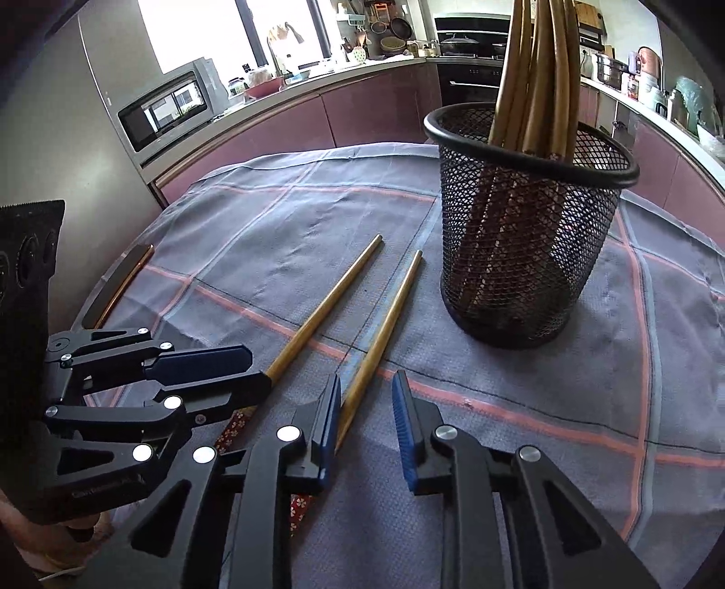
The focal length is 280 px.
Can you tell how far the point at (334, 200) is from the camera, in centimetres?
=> ~23.6 cm
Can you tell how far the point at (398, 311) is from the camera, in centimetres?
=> ~14.9 cm
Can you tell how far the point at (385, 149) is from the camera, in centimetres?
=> ~26.8 cm
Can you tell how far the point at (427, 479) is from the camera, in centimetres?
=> ~6.4 cm
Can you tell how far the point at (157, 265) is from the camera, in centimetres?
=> ~25.7 cm
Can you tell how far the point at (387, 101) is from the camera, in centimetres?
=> ~123.3 cm
